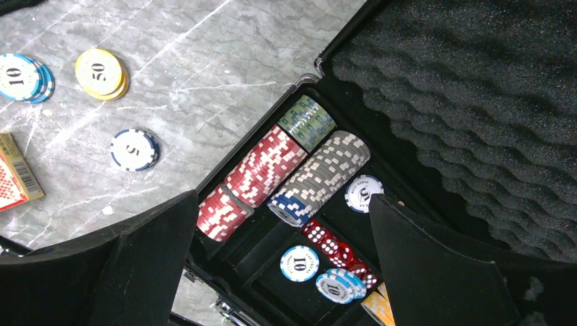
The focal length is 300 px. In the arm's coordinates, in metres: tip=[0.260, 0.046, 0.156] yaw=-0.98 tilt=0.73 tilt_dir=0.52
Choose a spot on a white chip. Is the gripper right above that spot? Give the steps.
White chip: at (133, 149)
Spot straight below the gripper: (280, 166)
Offset right in the image ≈ -0.138 m
Offset up in the image ≈ 0.012 m
Image right, in the arm's axes = (cos(yaw), sin(yaw)) = (cos(-0.98), sin(-0.98)) = (0.557, -0.830)
Image up, in the arm's axes = (-sin(yaw), cos(yaw)) = (0.830, 0.557)
Move = offset right × image right + offset up × image up = -0.138 × (0.557, -0.830) + 0.012 × (0.830, 0.557) = (-0.067, 0.121) m
Goal = tip + move = (0.260, 0.046) + (-0.067, 0.121) = (0.193, 0.167) m
Length of the move = √((-0.067)² + 0.121²) = 0.138 m
Lined up (within 0.02 m)? 0.138 ≥ 0.02, so no
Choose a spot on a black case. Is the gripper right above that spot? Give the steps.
Black case: at (235, 264)
Spot straight below the gripper: (280, 166)
Offset right in the image ≈ -0.047 m
Offset up in the image ≈ -0.108 m
Image right, in the arm's axes = (cos(yaw), sin(yaw)) = (cos(-0.98), sin(-0.98)) = (0.557, -0.830)
Image up, in the arm's axes = (-sin(yaw), cos(yaw)) = (0.830, 0.557)
Move = offset right × image right + offset up × image up = -0.047 × (0.557, -0.830) + (-0.108) × (0.830, 0.557) = (-0.116, -0.021) m
Goal = tip + move = (0.260, 0.046) + (-0.116, -0.021) = (0.144, 0.025) m
Length of the move = √((-0.116)² + (-0.021)²) = 0.118 m
Lined up (within 0.02 m)? 0.118 ≥ 0.02, so no
